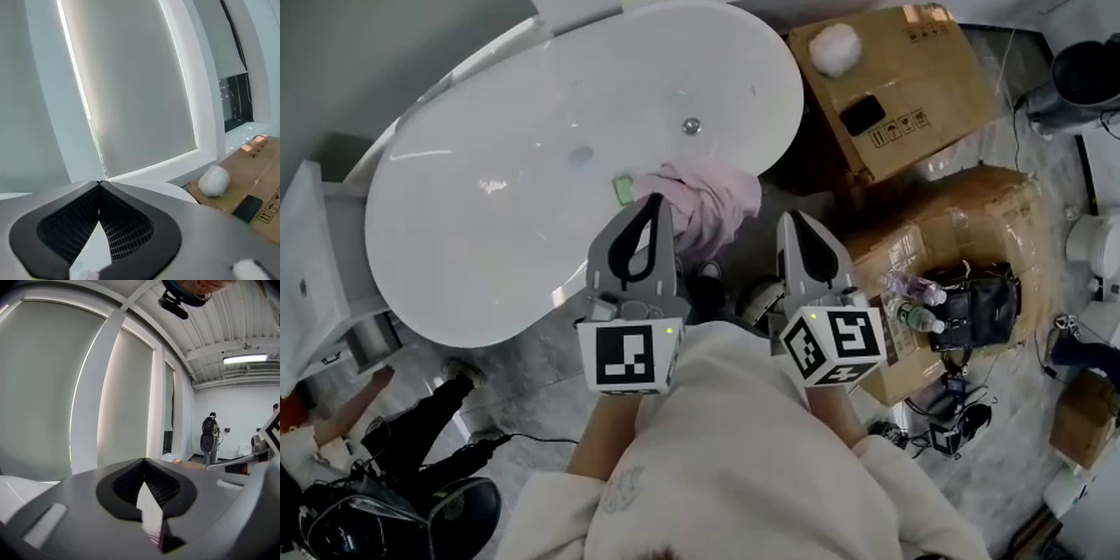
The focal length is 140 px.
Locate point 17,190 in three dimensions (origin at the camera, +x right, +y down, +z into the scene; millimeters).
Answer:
(-925, 453, 830)

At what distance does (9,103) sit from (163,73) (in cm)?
113.5

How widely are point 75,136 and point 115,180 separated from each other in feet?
1.500

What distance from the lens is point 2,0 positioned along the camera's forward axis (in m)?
0.386

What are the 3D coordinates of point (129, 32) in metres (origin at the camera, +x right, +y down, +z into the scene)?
(-0.037, -0.741, 0.803)

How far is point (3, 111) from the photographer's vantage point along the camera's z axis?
65.9 cm

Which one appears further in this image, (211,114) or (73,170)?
(211,114)

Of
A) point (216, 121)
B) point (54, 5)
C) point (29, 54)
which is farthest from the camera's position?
point (216, 121)

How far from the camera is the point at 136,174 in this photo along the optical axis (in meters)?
1.055

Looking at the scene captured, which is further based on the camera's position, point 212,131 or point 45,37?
point 212,131

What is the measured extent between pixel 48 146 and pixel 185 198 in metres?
0.875

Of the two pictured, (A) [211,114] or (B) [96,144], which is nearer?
(B) [96,144]

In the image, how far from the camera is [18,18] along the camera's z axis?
0.503 meters

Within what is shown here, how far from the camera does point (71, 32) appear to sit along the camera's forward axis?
0.679 metres

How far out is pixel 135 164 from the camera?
1.074 m

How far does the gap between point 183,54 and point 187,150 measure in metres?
0.751

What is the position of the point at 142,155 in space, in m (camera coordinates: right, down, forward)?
(0.019, 0.114, 1.070)

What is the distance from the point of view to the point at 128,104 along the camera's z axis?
0.935 metres

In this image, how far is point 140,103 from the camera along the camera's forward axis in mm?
961

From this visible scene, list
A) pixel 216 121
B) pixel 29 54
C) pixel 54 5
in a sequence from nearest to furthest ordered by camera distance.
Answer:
1. pixel 54 5
2. pixel 29 54
3. pixel 216 121

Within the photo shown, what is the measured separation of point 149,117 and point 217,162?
0.597 m

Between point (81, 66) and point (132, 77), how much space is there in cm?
35.5

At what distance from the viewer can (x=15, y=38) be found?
1.790ft
